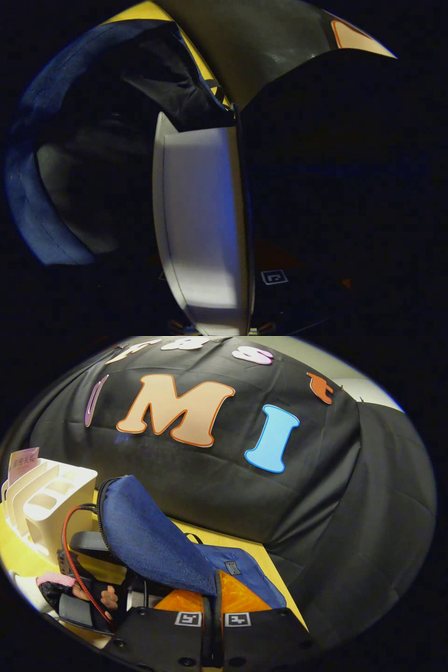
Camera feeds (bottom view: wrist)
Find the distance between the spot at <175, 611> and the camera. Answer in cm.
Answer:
approx. 6.1 centimetres
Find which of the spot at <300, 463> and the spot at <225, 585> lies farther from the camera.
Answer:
the spot at <300, 463>
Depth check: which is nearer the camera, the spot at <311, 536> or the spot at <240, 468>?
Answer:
the spot at <240, 468>
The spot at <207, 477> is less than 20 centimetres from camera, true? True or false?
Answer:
false
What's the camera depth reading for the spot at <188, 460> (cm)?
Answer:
approx. 49.5 centimetres
